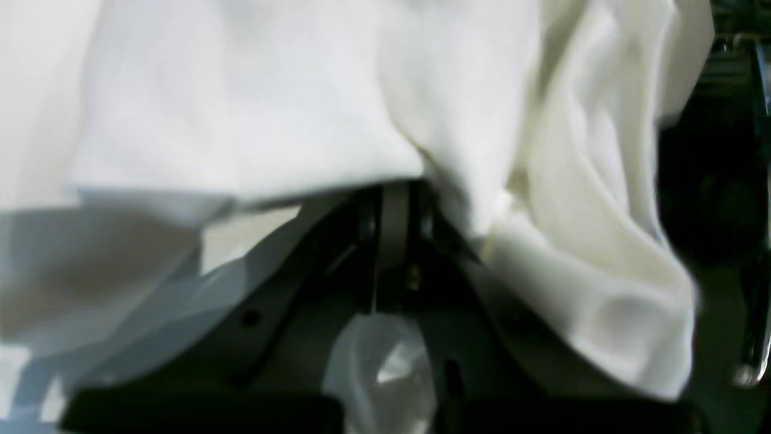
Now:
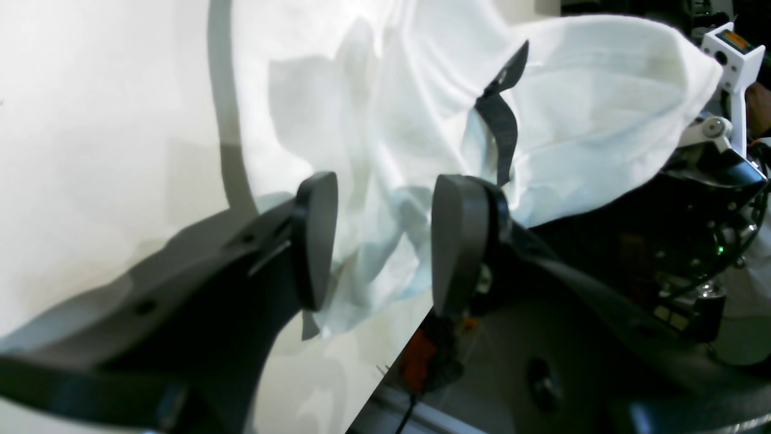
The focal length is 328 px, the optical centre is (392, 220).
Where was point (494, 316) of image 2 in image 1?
on the gripper
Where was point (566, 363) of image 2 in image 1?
on the gripper
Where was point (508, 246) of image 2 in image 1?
on the gripper
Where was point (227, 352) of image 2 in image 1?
on the gripper
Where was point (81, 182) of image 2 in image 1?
out of view
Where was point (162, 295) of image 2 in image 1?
on the gripper
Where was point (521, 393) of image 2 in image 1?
on the gripper
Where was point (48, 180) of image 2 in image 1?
out of view
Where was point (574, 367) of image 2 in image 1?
on the gripper
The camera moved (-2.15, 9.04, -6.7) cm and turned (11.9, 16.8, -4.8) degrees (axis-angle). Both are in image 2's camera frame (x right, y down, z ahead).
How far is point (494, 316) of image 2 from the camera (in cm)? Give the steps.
In image 1: it moves with the camera, so can't triangulate
Depth ≈ 8.9 cm
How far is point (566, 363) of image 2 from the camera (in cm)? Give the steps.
In image 1: it moves with the camera, so can't triangulate
Depth ≈ 6.5 cm
